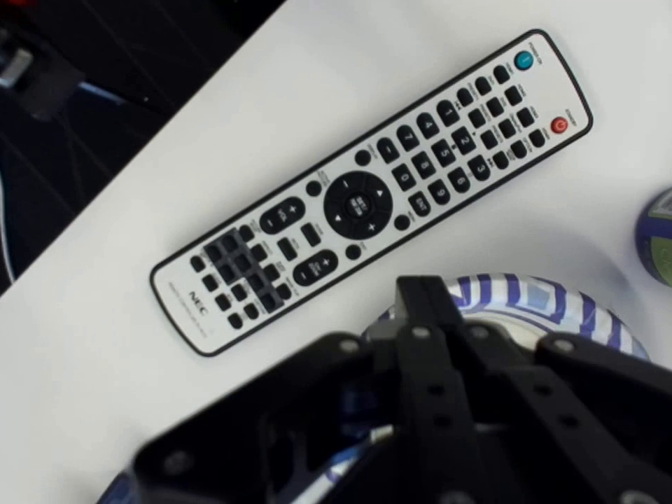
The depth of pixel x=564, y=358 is 0.12 m.
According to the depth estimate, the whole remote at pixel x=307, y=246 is 0.23 m from the camera.
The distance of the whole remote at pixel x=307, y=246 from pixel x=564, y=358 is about 0.13 m.
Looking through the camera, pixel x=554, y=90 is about 0.22 m away.
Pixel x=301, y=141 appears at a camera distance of 0.24 m.
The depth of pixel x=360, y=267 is 0.24 m.
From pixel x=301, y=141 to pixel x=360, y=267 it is 0.06 m.
